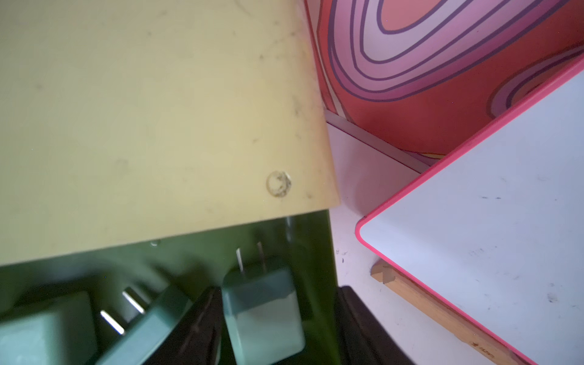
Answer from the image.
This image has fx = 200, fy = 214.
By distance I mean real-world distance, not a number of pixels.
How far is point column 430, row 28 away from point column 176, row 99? 28.3 centimeters.
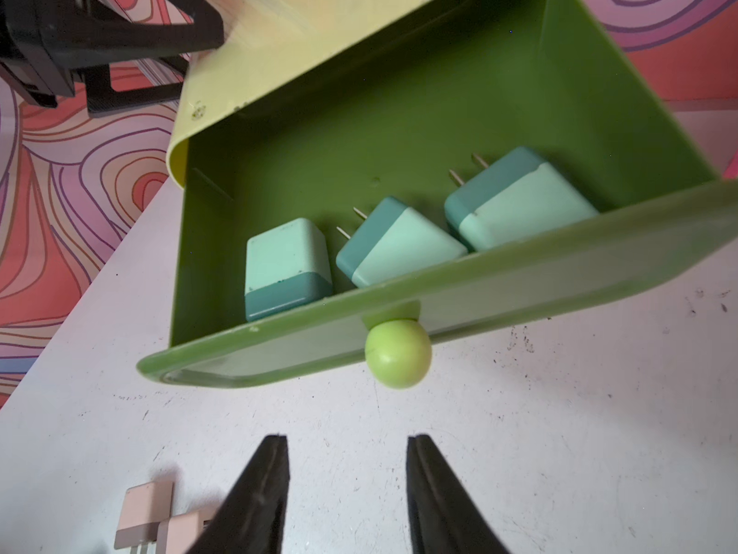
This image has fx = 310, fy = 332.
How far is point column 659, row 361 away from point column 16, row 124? 84.2 centimeters.
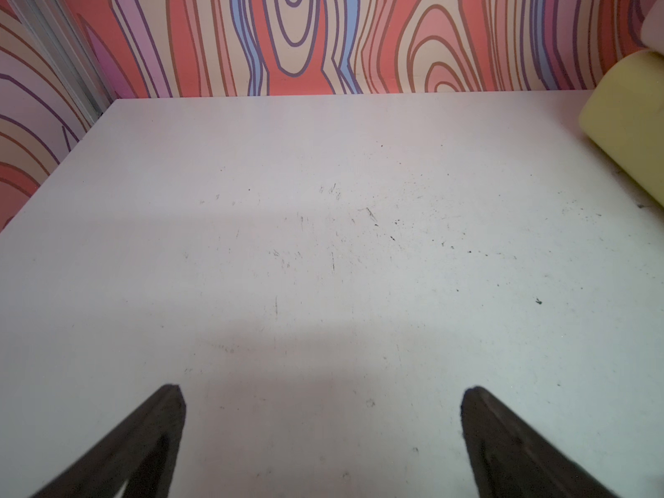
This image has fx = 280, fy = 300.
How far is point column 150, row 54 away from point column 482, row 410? 47.7 centimeters.
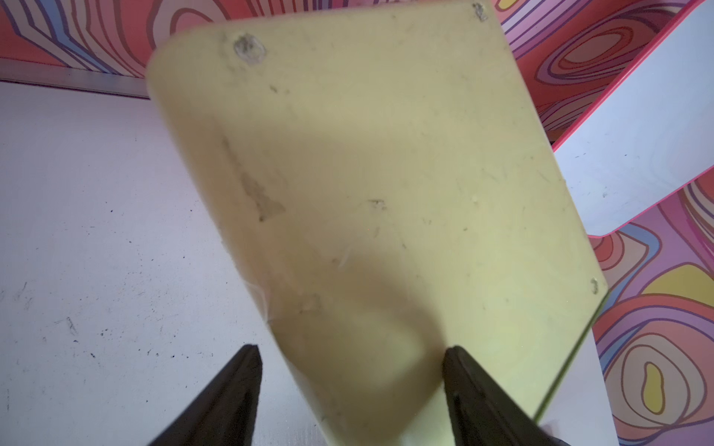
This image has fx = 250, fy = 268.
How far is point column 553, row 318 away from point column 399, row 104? 13.4 centimeters.
